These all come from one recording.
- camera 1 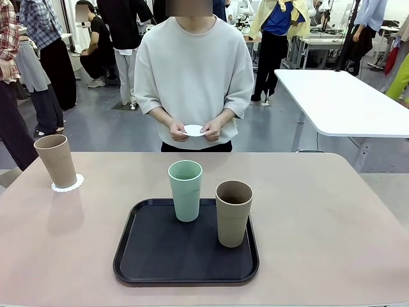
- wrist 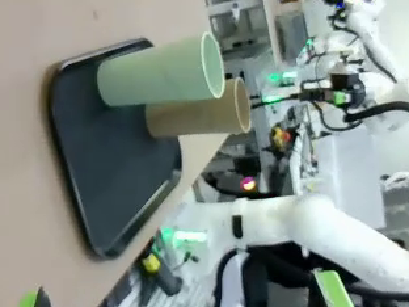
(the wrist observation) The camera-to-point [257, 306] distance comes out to 2.77 meters.
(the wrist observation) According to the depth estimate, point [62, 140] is 0.53 meters from the camera.
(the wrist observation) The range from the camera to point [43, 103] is 0.52 meters.
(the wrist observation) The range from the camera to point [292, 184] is 2.57 meters.
